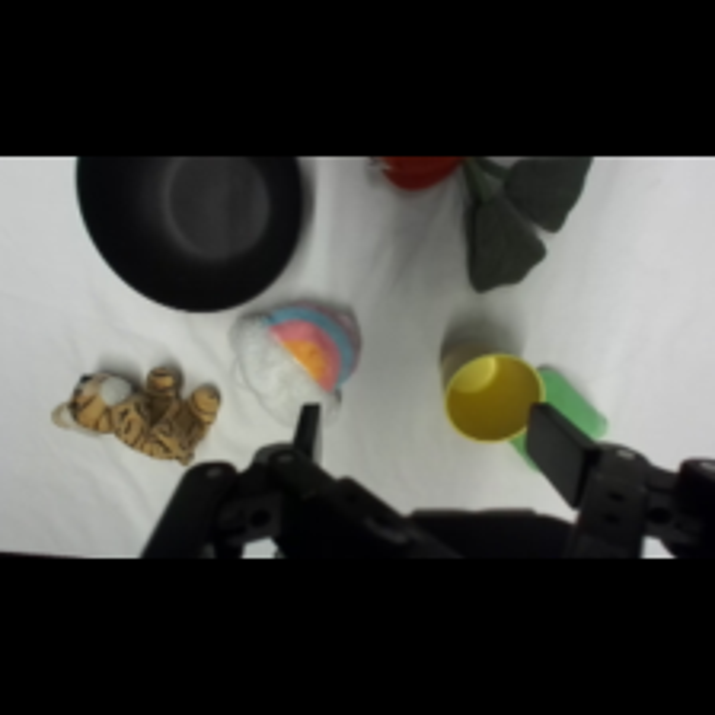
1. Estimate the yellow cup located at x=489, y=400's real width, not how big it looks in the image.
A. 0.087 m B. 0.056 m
A.
